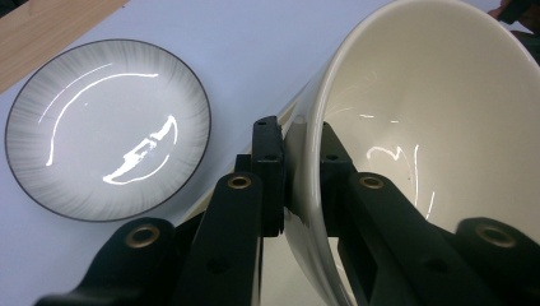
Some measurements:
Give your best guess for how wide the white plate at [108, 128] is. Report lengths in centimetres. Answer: 18.0
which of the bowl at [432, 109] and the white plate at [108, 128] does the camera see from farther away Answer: white plate
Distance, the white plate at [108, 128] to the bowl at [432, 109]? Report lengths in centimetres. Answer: 28.5
